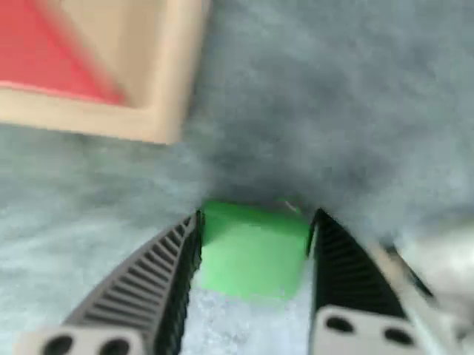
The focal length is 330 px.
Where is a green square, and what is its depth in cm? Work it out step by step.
Position in the image: (255, 245)
Edges: (202, 248), (306, 257)
Size in pixels = √((306 − 202)² + (257 − 248)²) = 104 px
True size ≈ 3.7 cm
Depth = focal length × true size / size in pixels = 330 × 3.7 / 104 = 11.7 cm
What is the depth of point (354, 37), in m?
0.099
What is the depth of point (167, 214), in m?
0.121
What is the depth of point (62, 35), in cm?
8.1
